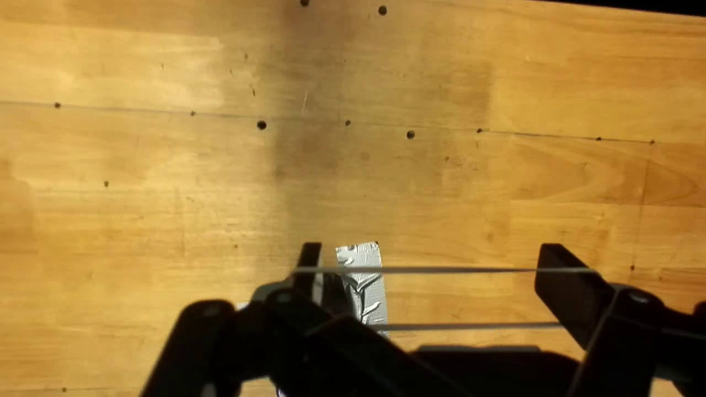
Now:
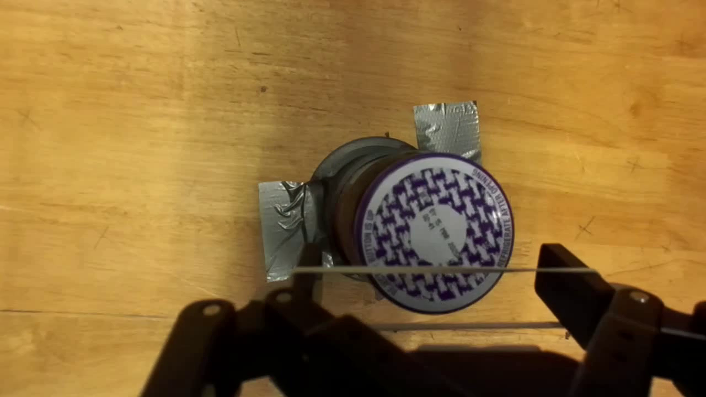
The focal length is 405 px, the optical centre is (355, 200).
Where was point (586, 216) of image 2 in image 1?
[457, 308]
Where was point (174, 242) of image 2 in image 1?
hidden
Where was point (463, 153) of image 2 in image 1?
[370, 275]
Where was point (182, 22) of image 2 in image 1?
[181, 210]
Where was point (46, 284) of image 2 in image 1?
[110, 372]
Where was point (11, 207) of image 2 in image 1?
[85, 329]
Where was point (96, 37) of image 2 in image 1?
[128, 224]
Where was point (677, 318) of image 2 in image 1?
on the gripper
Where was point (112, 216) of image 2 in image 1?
[146, 330]
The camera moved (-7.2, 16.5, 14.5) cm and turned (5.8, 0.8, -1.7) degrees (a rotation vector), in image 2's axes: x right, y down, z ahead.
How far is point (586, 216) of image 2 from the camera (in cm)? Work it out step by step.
Same point in image 1: (457, 308)
Lens distortion: small
Without the rotation = (457, 308) rotated by (-5.8, -0.8, 1.7) degrees = (450, 356)
Disparity in y = 356 − 216 = 140 px
Pixels from centre = 356 − 200 = 156 px
Depth = (focal length × move down − pixels from centre × move ahead) ÷ disparity = (405 × 16.5 − 156 × 14.5) ÷ 140 = (6682.5 − 2262) ÷ 140 = 4420.5 ÷ 140 = 31.6 cm
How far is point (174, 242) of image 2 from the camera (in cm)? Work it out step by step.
Same point in image 1: hidden, so can't triangulate
Depth ≈ 27.6 cm
